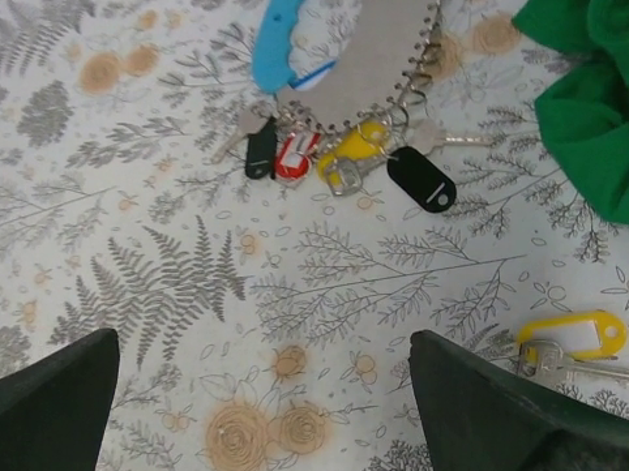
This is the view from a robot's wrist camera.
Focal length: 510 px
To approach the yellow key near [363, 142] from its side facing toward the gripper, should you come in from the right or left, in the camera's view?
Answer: left
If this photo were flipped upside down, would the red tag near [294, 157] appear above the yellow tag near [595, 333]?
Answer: no
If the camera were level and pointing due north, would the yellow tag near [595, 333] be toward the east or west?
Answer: east
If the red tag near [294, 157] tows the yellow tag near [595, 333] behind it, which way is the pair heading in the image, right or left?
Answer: left
